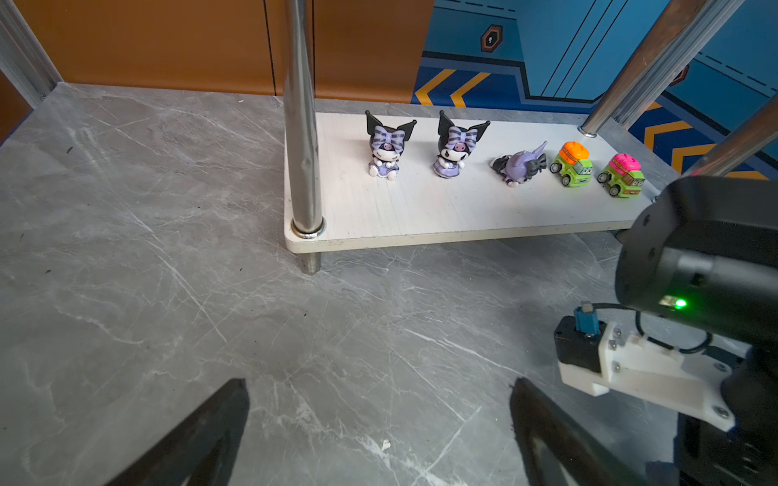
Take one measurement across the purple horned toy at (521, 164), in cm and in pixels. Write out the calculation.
True size ≈ 3.2 cm
Opposite edges: (517, 152), (527, 180)
Size in pixels = √((527 − 517)² + (180 − 152)²) = 30 px
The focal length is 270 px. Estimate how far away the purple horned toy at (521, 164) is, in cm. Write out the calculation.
Depth = focal length × true size ÷ size in pixels = 270 × 3.2 ÷ 30 = 28.8 cm
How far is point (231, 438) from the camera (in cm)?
8.4
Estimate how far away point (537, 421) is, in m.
0.082
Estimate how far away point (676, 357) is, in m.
0.175
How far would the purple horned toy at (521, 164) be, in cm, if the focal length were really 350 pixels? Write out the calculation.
Depth = focal length × true size ÷ size in pixels = 350 × 3.2 ÷ 30 = 37.3 cm
